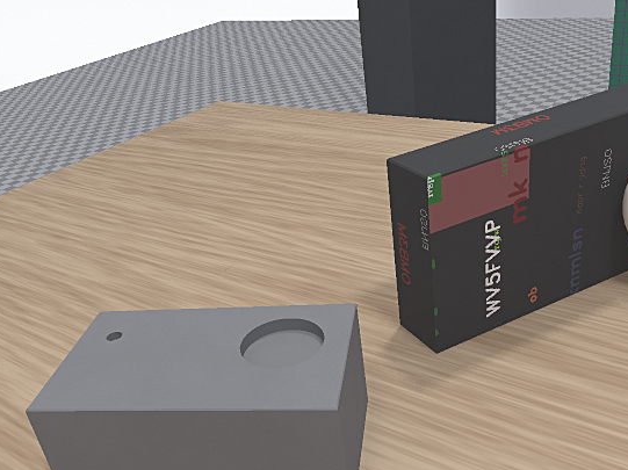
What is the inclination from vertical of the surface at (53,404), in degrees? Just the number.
88

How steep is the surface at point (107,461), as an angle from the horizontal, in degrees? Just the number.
90

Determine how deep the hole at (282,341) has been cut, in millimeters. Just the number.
6

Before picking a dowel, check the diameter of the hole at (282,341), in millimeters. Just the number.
33

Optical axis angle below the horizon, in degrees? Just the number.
26

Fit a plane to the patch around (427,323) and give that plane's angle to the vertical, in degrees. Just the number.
0

